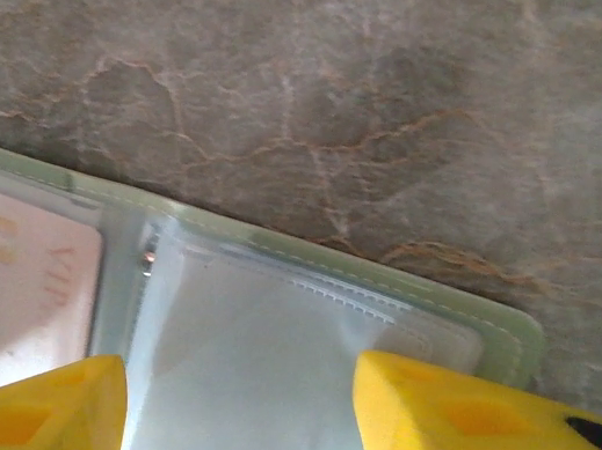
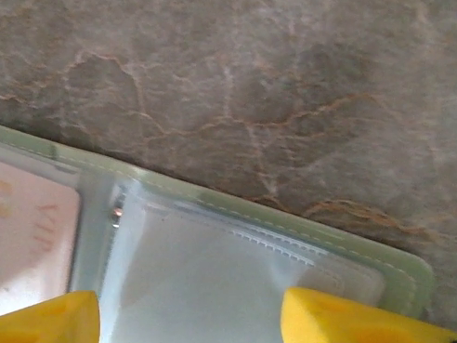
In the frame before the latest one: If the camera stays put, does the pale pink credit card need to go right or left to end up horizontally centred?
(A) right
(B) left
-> A
